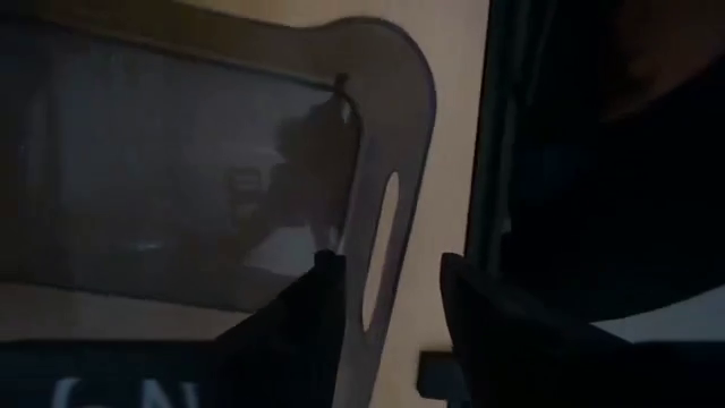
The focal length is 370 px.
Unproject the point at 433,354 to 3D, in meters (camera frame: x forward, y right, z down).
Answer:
(0.204, 0.038, 0.082)

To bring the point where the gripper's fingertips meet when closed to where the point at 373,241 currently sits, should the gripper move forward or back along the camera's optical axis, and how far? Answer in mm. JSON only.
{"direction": "forward", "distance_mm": 75}

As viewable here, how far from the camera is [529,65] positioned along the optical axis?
17.9cm

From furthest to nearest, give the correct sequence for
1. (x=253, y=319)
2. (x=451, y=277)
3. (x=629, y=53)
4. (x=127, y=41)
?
(x=629, y=53), (x=127, y=41), (x=451, y=277), (x=253, y=319)

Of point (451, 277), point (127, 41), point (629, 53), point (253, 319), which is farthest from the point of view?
point (629, 53)

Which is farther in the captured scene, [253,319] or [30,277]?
[30,277]

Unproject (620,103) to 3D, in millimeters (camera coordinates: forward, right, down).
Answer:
(192, 135, -55)

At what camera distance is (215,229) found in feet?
0.584

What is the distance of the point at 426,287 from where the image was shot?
198 mm

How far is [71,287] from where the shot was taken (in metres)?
0.174

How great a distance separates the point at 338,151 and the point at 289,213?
3.9 centimetres

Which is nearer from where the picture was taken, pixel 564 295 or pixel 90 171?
pixel 90 171

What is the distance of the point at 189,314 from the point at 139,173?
7.3 centimetres

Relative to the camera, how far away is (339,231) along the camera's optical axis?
18.6 cm

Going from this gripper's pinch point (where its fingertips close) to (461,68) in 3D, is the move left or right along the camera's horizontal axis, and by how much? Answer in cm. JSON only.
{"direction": "right", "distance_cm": 3.6}

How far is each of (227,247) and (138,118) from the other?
7.1 centimetres

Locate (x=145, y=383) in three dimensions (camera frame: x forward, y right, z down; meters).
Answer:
(0.034, -0.021, 0.017)

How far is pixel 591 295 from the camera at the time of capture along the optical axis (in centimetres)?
21.4

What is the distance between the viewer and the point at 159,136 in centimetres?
16.7

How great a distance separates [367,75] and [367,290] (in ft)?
0.348

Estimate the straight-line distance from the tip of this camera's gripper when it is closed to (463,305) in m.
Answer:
0.027

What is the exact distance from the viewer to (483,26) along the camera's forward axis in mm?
173

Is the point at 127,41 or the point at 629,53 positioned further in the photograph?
the point at 629,53

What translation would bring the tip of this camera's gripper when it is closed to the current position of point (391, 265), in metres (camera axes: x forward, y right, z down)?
(0.076, 0.003, 0.010)

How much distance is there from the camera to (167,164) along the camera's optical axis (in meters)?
0.169

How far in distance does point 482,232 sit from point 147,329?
177mm

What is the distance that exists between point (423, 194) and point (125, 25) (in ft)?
0.508
